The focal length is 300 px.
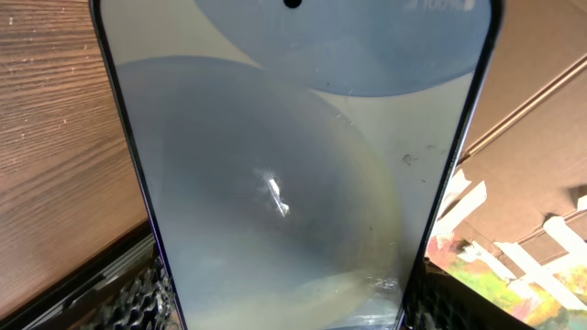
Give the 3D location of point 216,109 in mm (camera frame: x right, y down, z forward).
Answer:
(-16, -12, 63)

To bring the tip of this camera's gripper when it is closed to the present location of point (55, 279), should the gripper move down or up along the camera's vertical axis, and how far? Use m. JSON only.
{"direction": "down", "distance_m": 0.086}

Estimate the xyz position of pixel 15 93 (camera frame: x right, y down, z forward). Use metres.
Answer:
(-0.135, -0.035, 0.143)

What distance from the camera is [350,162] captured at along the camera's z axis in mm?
68

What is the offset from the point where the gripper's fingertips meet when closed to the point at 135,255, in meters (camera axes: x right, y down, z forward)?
(-0.214, 0.088, 0.305)

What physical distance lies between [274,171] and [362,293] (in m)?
0.05

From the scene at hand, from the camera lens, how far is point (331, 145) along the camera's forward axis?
0.218 feet

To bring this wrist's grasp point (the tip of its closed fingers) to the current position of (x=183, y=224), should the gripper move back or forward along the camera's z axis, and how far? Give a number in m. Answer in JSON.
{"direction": "back", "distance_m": 0.018}

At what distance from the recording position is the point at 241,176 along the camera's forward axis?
0.07 metres

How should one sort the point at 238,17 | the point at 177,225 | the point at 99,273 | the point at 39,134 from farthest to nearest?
the point at 99,273
the point at 39,134
the point at 177,225
the point at 238,17

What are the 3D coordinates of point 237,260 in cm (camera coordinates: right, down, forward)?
(-1.6, 2.7, 8.4)

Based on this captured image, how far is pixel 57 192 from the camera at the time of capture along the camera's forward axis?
0.710 feet

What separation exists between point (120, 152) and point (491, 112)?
2.870 ft

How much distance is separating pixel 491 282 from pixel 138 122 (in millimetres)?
1237

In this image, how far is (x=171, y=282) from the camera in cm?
8.9

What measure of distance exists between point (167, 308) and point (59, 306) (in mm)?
324

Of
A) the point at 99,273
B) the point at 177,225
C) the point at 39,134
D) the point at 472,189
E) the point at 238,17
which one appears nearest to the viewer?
the point at 238,17

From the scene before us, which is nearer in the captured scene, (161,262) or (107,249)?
(161,262)

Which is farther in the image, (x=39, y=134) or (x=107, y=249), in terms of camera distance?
(x=107, y=249)

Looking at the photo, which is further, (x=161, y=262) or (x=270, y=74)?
(x=161, y=262)

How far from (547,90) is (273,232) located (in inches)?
36.15

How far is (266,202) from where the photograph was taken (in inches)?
2.93

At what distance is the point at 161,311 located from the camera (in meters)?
0.08

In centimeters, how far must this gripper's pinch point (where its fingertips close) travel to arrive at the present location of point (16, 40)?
15.2

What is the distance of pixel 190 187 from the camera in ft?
0.24

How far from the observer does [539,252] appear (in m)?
0.89

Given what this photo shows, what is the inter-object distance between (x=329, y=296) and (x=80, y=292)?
362 millimetres
